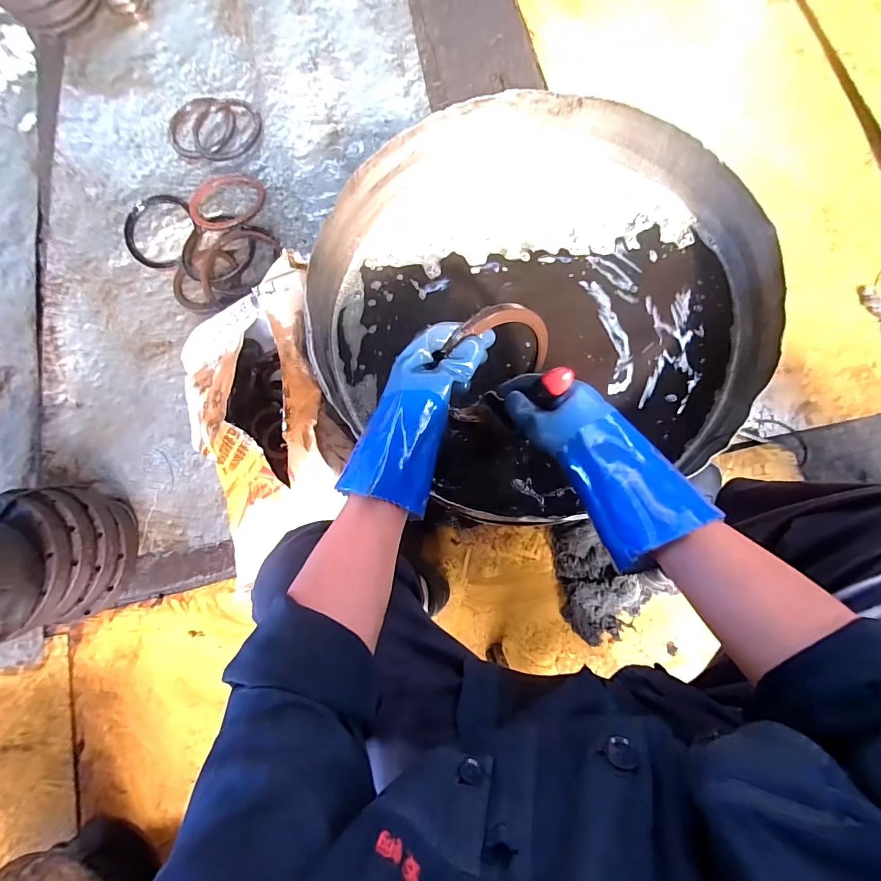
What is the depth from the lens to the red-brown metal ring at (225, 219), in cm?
93.8
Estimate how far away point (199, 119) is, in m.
0.995
